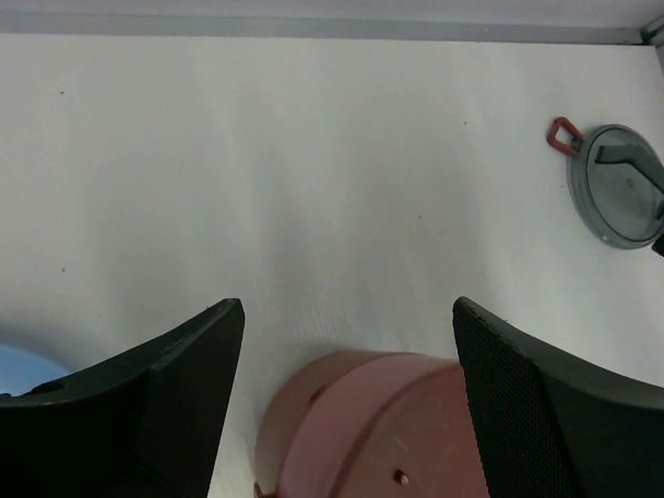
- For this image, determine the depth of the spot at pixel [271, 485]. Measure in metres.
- 0.222 metres
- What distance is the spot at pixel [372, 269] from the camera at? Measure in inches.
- 14.0 inches
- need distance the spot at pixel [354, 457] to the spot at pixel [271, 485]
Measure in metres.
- 0.083 metres
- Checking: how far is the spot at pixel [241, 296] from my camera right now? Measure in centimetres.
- 31.4 centimetres
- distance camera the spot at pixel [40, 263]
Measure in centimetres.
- 27.5 centimetres
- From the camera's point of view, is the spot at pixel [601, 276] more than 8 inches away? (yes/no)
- yes
